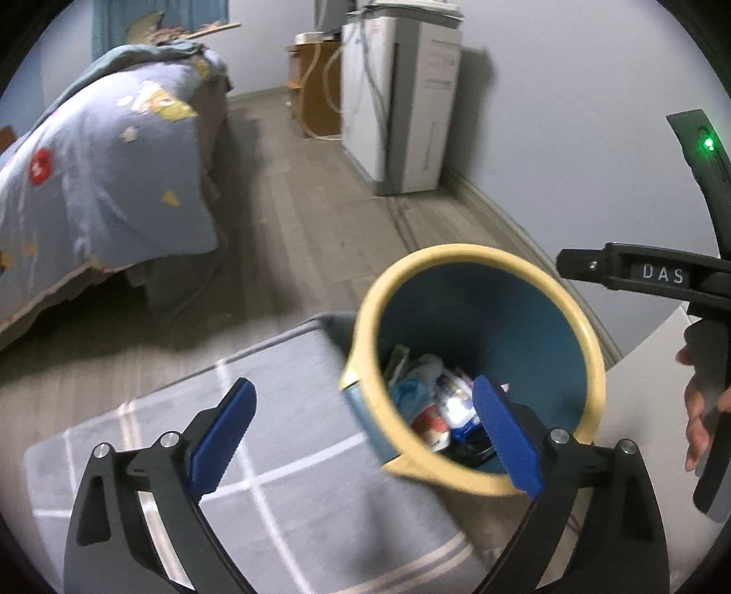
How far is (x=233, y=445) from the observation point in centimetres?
8.3

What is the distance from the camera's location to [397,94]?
59.1 cm

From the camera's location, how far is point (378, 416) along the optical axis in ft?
0.61

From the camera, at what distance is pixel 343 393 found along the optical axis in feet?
0.70

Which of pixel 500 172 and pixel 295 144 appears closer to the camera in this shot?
pixel 500 172

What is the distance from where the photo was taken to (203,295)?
57.6cm

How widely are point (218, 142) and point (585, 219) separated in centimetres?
166.8

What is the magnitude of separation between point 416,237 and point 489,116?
424 mm

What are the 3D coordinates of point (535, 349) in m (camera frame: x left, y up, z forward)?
(-0.221, -0.063, 0.318)

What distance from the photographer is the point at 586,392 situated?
208 mm

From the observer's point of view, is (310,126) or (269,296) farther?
(310,126)

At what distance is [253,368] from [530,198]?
71.4 centimetres

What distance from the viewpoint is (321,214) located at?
774 mm

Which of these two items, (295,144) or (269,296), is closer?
(269,296)

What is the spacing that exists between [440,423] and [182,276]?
57.0 cm

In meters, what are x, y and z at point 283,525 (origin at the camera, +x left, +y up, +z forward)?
(0.064, -0.172, 0.158)

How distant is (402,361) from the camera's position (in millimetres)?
355
